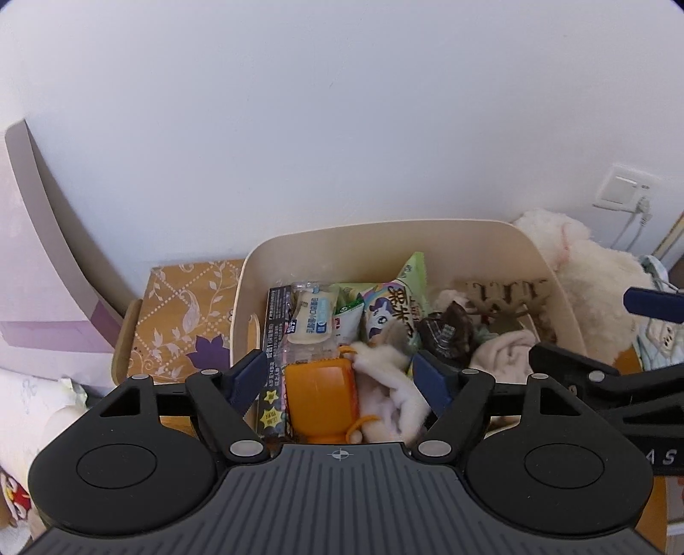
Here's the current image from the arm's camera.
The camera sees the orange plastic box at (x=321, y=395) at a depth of 23.8 cm.
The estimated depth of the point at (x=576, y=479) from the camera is 4.2 cm.
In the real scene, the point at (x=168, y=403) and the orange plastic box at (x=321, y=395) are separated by 16.6 cm, point to point.
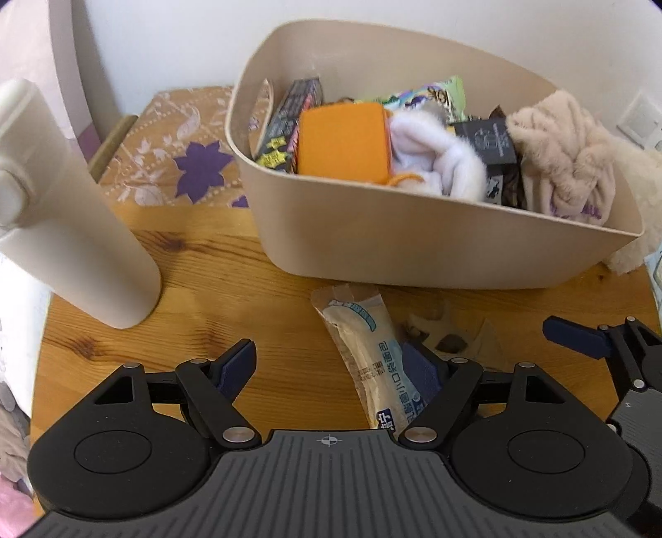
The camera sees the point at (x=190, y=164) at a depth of 28.3 cm.
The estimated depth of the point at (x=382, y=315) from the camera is 20.2 cm.
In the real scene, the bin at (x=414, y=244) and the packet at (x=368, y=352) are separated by 7.2 cm, point to point.
